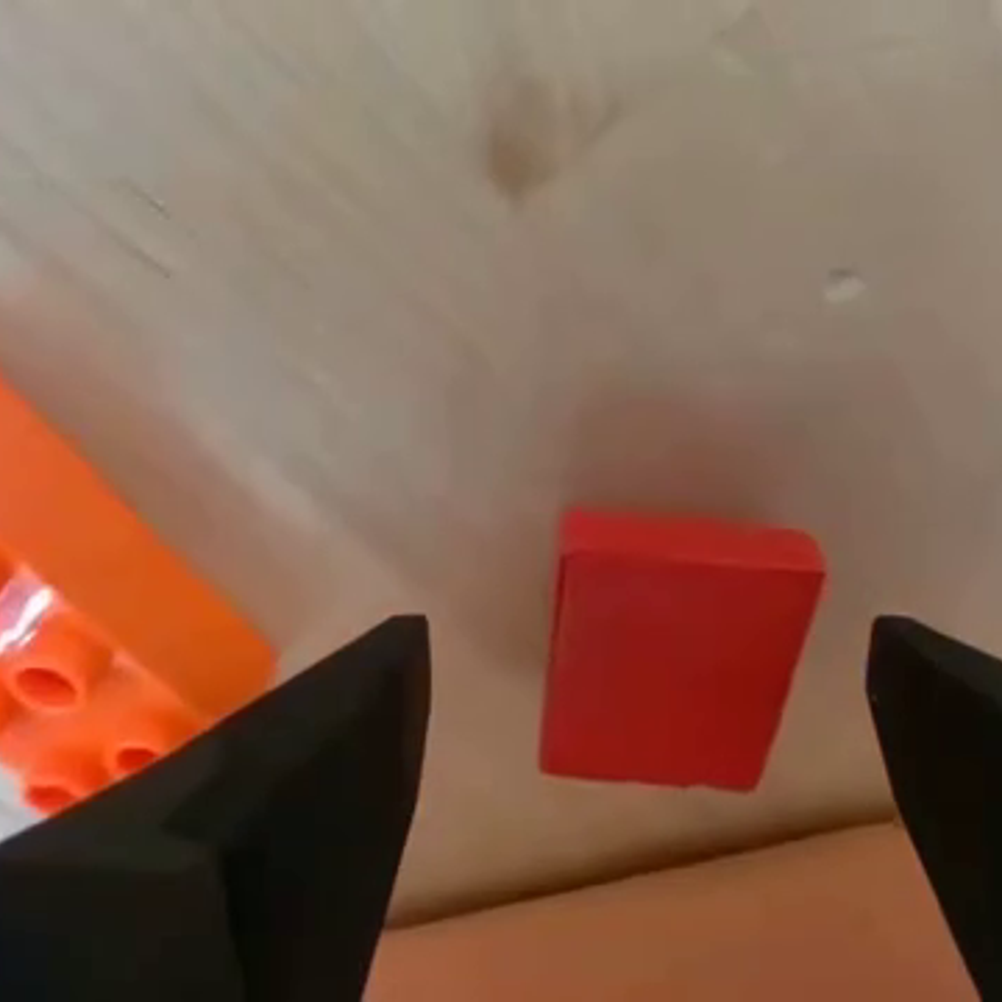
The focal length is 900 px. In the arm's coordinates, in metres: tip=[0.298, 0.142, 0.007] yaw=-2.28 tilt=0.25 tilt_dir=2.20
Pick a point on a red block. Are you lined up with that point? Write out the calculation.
Red block: pixel (688, 594)
Spot straight below the gripper: (665, 641)
Error right in the picture ≈ 0.002 m
Error up in the picture ≈ 0.007 m
Picture right, in the arm's axes = (cos(yaw), sin(yaw)) = (cos(-2.28), sin(-2.28)) = (-0.651, -0.759)
Picture up, in the arm's axes = (-sin(yaw), cos(yaw)) = (0.759, -0.651)
Move = error right * picture right + error up * picture up = 0.002 * (-0.651, -0.759) + 0.007 * (0.759, -0.651) = (0.004, -0.006) m
Goal = tip + move = (0.298, 0.142) + (0.004, -0.006) = (0.302, 0.136) m
Length of the move = sqrt(0.004^2 + (-0.006)^2) = 0.007 m
Lined up (within 0.02 m)? 0.007 < 0.02, so yes
